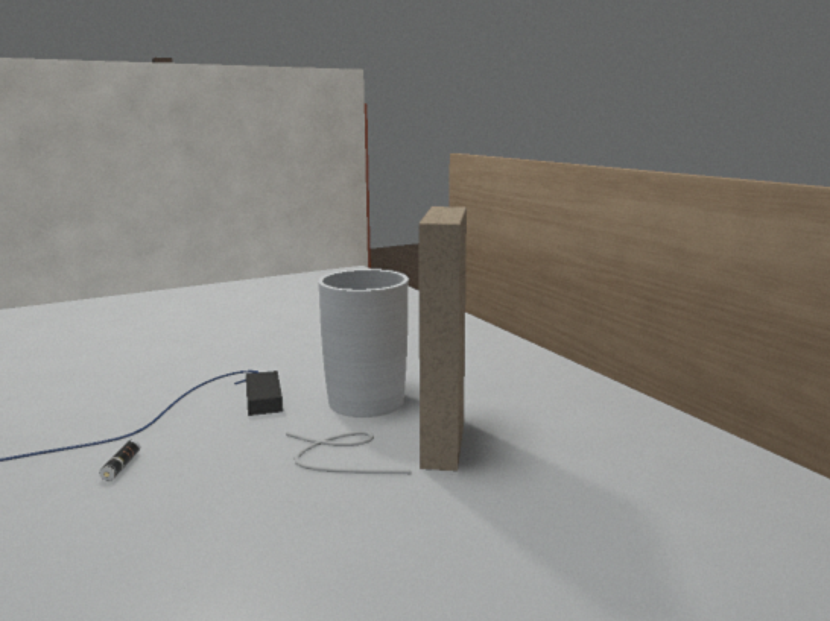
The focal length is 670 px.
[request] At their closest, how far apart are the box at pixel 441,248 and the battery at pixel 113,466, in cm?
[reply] 26.5
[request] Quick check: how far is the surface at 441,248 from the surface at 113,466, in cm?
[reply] 34.5
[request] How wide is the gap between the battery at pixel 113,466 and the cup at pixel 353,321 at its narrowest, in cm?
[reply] 19.1
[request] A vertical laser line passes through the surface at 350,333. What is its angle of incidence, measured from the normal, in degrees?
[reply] 89
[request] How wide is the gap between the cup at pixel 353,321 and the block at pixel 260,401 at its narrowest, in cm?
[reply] 4.8
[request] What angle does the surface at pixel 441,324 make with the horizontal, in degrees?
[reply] 90
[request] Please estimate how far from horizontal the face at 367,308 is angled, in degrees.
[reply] 90
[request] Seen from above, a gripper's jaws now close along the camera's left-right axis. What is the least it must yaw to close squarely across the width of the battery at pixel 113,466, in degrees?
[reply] 3
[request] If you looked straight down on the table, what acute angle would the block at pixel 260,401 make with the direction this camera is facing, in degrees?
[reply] 15
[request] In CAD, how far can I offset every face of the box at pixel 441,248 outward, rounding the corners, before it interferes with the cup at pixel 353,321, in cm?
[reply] 3.8
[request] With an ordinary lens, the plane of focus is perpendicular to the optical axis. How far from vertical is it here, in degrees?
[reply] 17
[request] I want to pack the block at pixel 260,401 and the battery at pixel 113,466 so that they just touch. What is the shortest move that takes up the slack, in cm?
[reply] 11.3
